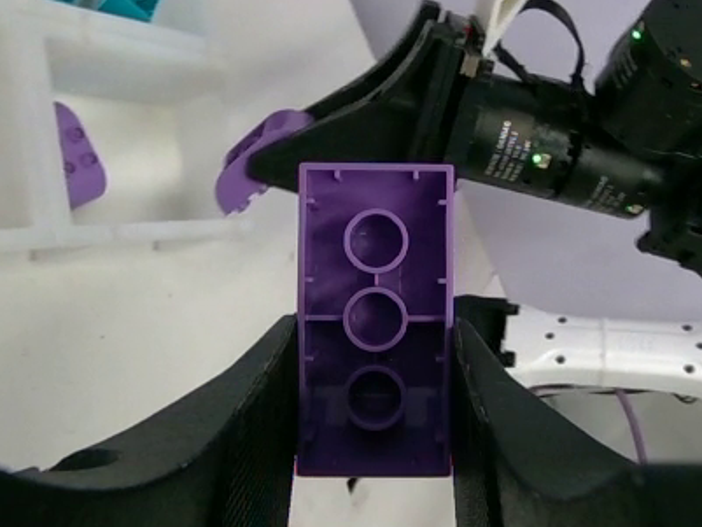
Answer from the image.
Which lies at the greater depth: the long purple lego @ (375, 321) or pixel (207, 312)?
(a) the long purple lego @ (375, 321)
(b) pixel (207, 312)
b
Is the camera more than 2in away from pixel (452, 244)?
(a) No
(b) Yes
b
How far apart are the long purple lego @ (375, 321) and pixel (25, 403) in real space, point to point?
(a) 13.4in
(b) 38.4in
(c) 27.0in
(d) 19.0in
a
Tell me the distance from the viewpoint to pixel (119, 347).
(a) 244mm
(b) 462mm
b
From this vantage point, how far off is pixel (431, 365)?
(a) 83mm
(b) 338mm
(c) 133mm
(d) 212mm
c
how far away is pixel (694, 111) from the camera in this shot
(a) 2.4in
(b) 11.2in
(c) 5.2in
b
